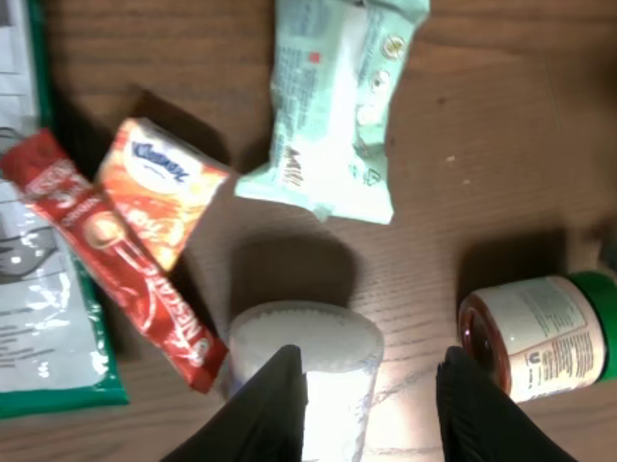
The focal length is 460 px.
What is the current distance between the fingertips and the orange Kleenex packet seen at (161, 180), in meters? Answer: 0.17 m.
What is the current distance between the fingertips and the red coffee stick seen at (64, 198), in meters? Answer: 0.17 m.
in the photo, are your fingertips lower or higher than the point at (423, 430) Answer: Higher.
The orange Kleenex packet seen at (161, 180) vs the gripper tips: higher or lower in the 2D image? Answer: Higher.
